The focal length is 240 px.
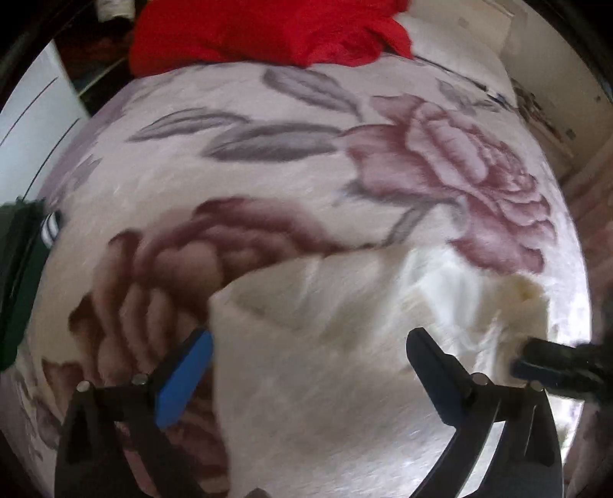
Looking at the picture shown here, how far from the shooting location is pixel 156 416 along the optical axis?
5.1cm

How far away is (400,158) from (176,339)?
37.9 centimetres

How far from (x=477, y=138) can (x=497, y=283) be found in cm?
37.0

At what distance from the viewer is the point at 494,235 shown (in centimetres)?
28.1

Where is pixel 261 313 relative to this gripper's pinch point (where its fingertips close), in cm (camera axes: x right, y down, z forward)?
(-3.5, 0.5, 3.7)

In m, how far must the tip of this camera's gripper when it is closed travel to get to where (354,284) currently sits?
0.06

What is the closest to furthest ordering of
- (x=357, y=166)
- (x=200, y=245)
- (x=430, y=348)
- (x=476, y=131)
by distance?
(x=430, y=348) < (x=200, y=245) < (x=357, y=166) < (x=476, y=131)

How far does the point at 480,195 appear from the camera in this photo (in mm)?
308

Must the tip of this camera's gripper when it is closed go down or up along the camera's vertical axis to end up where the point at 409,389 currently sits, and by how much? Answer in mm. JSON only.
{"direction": "down", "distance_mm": 61}

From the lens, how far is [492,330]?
0.651 feet

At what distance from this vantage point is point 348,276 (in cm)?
17.8

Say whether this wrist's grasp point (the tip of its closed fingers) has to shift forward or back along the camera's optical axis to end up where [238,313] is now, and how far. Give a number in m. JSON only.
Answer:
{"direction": "forward", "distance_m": 0.035}

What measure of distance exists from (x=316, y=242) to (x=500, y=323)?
0.792ft

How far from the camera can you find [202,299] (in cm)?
21.2

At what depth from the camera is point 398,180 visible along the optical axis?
29.8cm

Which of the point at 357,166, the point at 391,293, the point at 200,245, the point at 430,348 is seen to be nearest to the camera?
the point at 430,348

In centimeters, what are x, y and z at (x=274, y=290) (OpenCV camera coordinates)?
(-2.6, 2.3, 17.2)

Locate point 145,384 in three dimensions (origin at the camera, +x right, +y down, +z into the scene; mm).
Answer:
(-59, 45, 60)

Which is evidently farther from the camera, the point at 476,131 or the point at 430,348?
the point at 476,131

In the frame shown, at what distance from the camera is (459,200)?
297mm

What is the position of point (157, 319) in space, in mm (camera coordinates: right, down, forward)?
(-156, 62, 199)

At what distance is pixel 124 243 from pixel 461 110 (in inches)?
29.42

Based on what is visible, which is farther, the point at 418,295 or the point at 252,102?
the point at 252,102

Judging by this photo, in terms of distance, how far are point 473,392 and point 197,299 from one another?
0.749ft

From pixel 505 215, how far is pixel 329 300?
14.56 inches

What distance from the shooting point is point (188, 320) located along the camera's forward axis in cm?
20.3

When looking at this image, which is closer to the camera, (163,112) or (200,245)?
(200,245)
